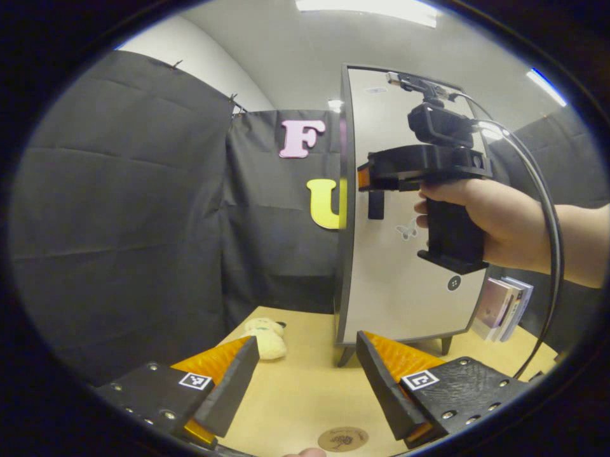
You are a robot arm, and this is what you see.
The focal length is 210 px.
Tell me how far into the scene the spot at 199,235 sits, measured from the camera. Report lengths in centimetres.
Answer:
Somewhere near 88.7 centimetres.
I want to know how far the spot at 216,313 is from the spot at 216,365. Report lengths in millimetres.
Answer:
I get 1009 millimetres.
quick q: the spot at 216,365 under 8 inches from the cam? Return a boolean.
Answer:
True
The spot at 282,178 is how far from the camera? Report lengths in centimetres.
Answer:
It's about 104.5 centimetres away.
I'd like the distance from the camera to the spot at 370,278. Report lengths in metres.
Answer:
Estimated at 0.408 metres.
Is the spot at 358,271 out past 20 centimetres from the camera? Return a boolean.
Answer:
True
